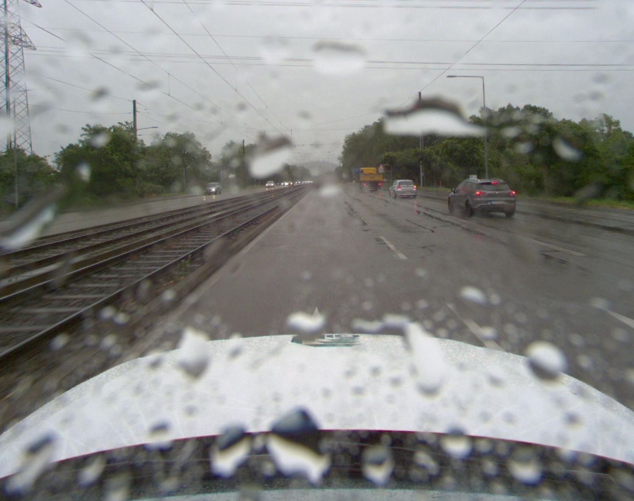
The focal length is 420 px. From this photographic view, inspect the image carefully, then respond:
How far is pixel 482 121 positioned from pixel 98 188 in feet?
177

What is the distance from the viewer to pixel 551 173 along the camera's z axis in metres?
26.9

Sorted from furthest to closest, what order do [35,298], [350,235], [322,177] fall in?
[322,177], [350,235], [35,298]

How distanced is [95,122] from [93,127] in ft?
2.56

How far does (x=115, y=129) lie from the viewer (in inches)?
1608

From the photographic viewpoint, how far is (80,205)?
36579 millimetres

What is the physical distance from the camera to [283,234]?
11.7 metres

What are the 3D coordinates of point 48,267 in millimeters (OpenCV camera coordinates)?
(-5627, 319, 8975)

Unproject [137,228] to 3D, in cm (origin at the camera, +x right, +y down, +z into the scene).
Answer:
(-698, -91, 1636)

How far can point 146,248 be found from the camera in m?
10.3

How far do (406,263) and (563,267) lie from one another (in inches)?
100

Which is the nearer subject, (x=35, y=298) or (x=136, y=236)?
(x=35, y=298)

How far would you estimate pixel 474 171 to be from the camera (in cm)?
3387

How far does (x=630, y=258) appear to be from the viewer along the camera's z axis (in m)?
7.66

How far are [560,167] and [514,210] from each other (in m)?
12.5

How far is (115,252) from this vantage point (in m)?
10.1

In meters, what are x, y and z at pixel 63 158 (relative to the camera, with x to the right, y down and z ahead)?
(-23.45, -8.46, 37.77)

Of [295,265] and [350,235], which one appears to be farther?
[350,235]

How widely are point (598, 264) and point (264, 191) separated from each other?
5228 cm

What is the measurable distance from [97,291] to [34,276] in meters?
1.41

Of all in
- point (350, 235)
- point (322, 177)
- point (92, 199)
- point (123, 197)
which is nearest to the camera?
point (350, 235)

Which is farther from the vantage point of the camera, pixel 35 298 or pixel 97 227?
pixel 97 227

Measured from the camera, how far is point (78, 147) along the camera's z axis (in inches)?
1617
